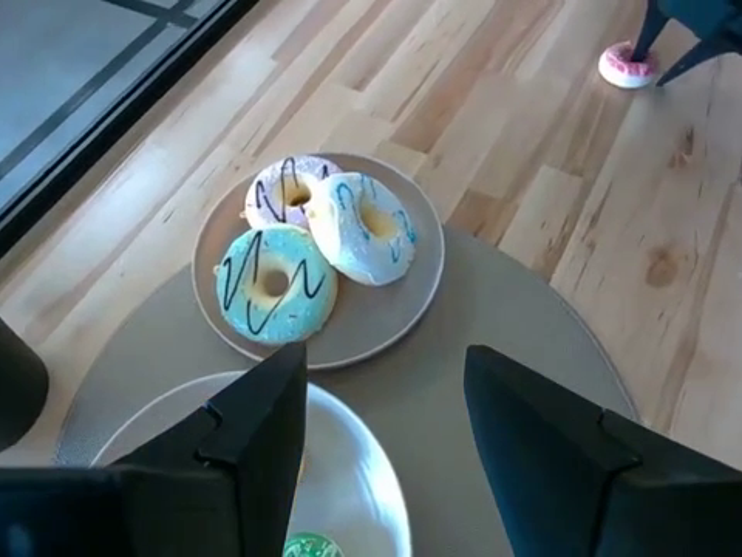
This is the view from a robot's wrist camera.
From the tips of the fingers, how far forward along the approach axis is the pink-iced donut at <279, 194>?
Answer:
28.7 centimeters
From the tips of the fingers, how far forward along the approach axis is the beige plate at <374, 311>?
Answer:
23.2 centimeters
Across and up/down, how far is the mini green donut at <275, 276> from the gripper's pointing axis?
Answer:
left: 6.2 centimeters, down: 5.7 centimeters
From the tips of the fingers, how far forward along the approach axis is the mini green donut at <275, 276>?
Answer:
22.7 centimeters
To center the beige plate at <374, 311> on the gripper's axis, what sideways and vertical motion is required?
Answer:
right: 0.7 centimeters, down: 8.6 centimeters
